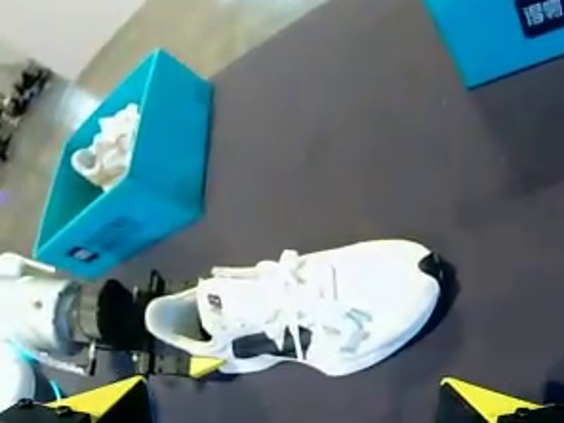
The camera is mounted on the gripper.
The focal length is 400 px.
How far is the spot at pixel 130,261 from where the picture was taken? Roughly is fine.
0.69 m

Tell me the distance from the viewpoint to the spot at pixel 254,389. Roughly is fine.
0.41 m

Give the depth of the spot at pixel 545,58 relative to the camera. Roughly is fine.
0.34 m

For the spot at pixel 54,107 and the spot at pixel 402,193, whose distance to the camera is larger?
the spot at pixel 54,107

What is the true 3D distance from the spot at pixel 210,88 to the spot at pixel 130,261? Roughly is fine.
0.36 m

